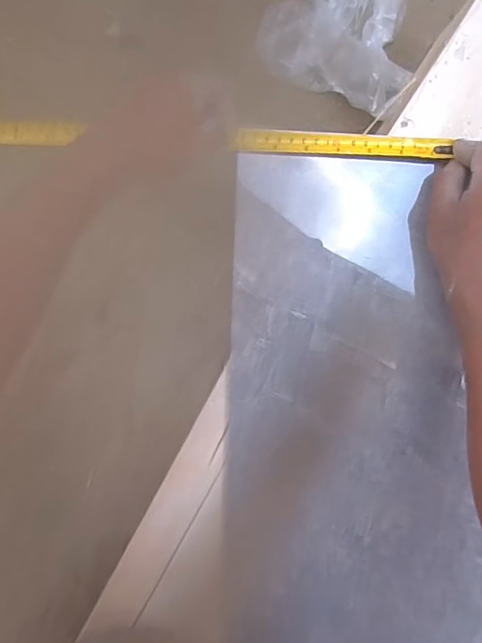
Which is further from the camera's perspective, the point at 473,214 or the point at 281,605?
the point at 281,605

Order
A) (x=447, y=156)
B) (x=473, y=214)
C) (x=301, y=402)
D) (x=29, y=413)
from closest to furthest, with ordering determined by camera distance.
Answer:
1. (x=473, y=214)
2. (x=447, y=156)
3. (x=301, y=402)
4. (x=29, y=413)

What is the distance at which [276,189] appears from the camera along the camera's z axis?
40.7 cm

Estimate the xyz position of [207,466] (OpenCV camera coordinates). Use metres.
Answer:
(-0.023, 0.118, 0.459)

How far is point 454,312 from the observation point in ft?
1.17

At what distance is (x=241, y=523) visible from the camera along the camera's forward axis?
0.46 metres

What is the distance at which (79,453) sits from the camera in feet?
1.80

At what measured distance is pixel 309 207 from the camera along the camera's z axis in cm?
41.0

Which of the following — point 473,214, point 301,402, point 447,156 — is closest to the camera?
point 473,214

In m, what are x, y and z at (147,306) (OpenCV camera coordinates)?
(-0.094, -0.019, 0.570)

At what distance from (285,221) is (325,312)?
0.08 metres

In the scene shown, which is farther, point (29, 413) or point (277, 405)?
point (29, 413)

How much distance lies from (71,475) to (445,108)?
0.49m

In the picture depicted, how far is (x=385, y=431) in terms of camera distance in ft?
1.41

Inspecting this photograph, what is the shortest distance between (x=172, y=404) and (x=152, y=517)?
13.0 cm

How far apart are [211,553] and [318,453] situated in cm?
12.4

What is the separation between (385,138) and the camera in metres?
0.40

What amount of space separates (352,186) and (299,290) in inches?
3.77

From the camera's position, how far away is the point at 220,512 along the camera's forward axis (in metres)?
0.46

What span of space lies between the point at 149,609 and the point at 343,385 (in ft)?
0.81

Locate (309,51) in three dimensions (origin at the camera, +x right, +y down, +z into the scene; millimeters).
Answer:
(83, -323, 582)

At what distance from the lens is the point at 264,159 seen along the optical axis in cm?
40.0

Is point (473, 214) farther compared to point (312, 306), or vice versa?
point (312, 306)
